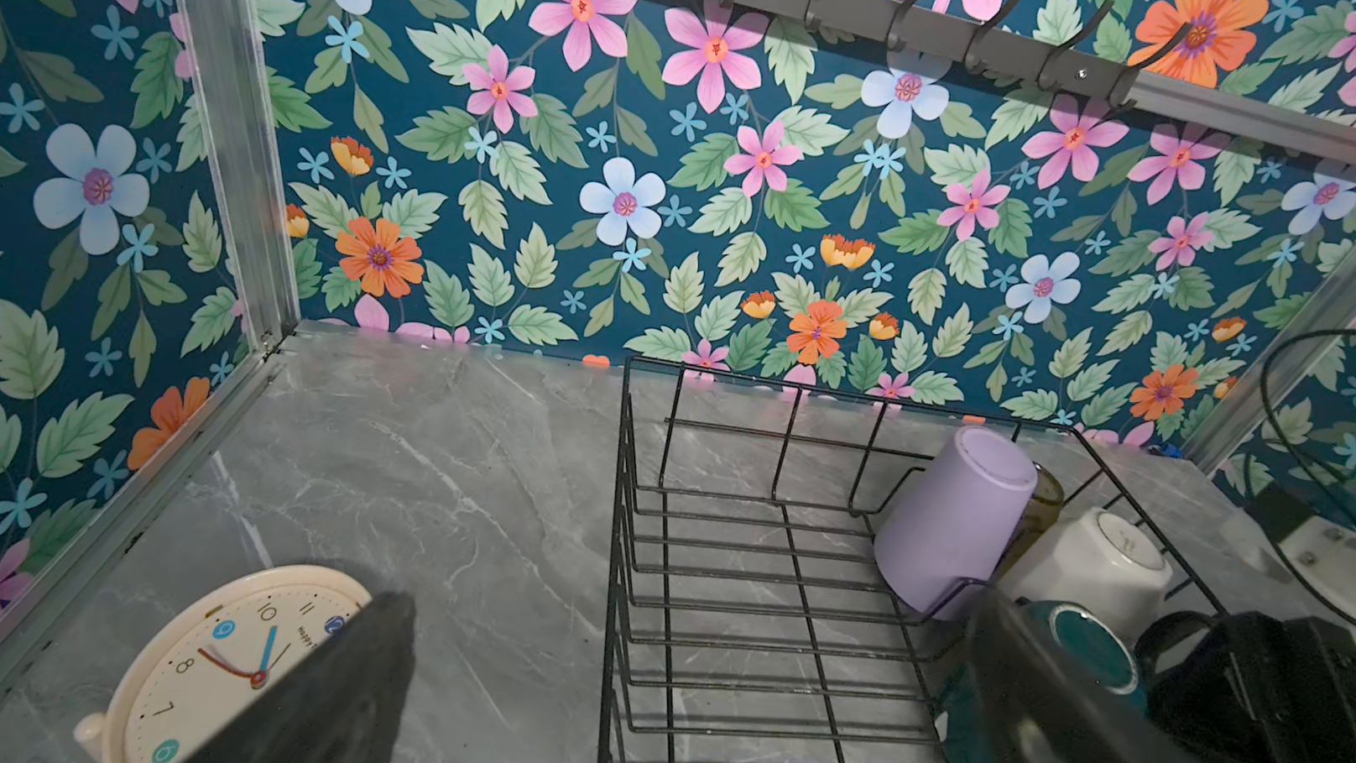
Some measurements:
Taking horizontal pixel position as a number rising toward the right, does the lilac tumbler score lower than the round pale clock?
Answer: no
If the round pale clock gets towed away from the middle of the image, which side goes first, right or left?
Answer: left
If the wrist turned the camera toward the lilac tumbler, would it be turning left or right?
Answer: right
